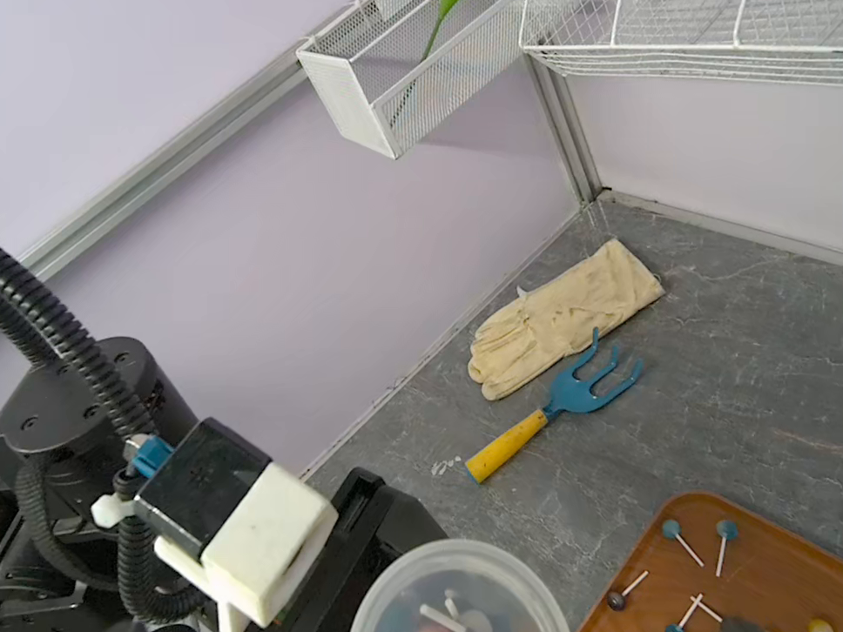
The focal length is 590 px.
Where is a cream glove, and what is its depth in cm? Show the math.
Position in the image: (542, 326)
Edges: (468, 369), (642, 264)
Size in pixels = sqrt((642 - 468)^2 + (369 - 264)^2) = 203 px
Actual size: about 24.4 cm
Depth = focal length * actual size / size in pixels = 590 * 24.4 / 203 = 70.9 cm
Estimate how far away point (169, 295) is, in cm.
67.0
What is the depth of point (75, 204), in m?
0.603
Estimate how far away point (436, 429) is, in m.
0.720
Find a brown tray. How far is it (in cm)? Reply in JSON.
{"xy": [781, 583], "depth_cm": 43.9}
